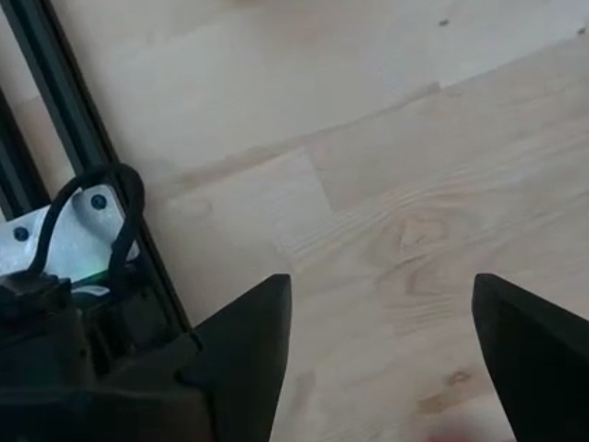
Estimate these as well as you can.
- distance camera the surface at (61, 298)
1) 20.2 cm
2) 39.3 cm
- 1)
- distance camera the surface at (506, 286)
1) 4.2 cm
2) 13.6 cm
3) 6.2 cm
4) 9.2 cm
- 4)
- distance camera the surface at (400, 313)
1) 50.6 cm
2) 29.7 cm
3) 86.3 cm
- 2)
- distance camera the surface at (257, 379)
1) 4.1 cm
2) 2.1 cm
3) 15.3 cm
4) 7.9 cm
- 4)
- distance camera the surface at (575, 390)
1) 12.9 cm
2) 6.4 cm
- 2)
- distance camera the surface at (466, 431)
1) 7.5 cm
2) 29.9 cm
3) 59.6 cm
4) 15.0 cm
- 2)
